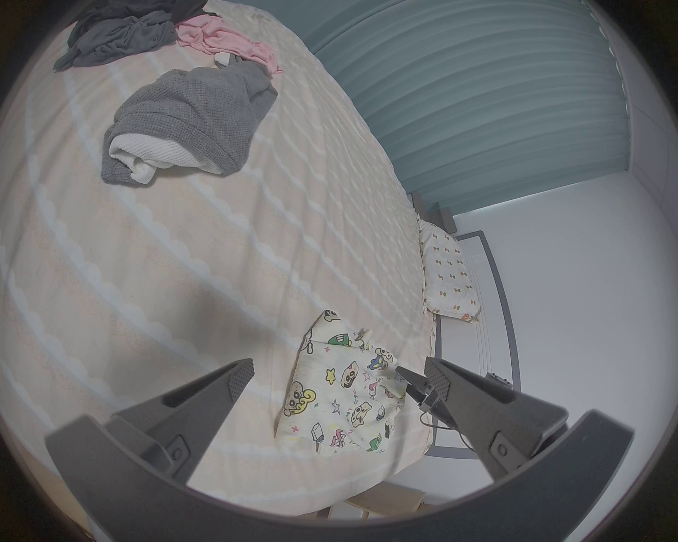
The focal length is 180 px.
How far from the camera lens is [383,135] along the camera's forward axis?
3.698ft

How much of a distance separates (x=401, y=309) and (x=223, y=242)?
0.55 meters

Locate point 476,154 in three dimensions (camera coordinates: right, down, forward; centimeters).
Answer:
(104.6, -88.0, 102.3)

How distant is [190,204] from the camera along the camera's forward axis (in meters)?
0.17

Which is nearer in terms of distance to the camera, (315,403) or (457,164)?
(315,403)

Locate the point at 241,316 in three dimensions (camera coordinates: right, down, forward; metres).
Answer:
(-0.109, 0.051, 0.191)

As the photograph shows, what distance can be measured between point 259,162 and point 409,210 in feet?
3.38

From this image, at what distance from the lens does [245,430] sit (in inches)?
5.99

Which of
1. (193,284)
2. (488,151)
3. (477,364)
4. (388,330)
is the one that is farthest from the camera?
(488,151)

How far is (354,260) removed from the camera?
40.8 centimetres

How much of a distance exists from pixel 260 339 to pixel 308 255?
0.15m

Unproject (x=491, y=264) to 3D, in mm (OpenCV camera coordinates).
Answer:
(1048, -50, 1026)

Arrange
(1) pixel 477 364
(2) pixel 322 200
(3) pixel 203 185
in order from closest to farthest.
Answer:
(3) pixel 203 185
(2) pixel 322 200
(1) pixel 477 364

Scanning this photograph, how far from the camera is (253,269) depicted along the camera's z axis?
215 mm

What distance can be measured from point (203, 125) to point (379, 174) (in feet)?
2.52

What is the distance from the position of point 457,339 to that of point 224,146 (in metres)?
1.24

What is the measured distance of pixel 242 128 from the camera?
0.590 ft

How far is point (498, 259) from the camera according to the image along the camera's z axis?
1013mm

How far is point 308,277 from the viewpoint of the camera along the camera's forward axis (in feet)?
0.94

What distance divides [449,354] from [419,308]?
0.45 metres

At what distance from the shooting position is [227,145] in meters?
0.17

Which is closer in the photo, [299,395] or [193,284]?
[193,284]

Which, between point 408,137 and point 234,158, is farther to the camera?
point 408,137
